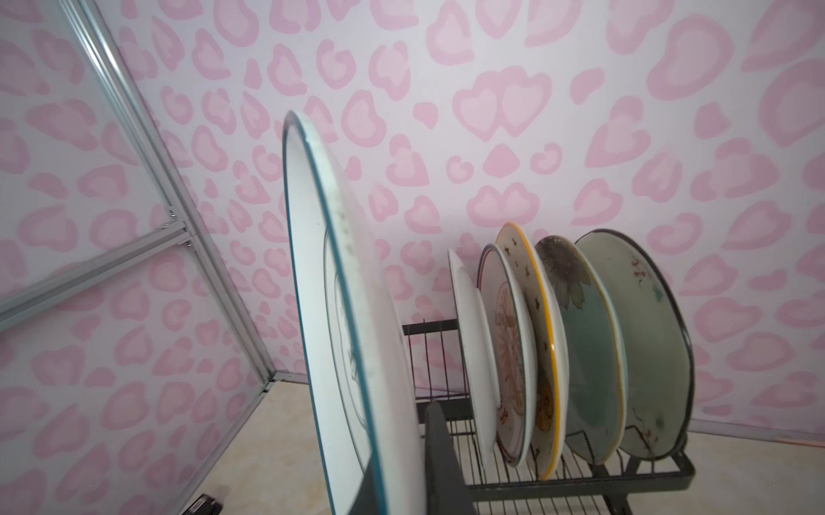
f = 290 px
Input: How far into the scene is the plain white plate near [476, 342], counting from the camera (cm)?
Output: 22.5 centimeters
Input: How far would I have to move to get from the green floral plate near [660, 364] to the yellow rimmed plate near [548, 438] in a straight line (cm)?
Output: 10.2 centimeters
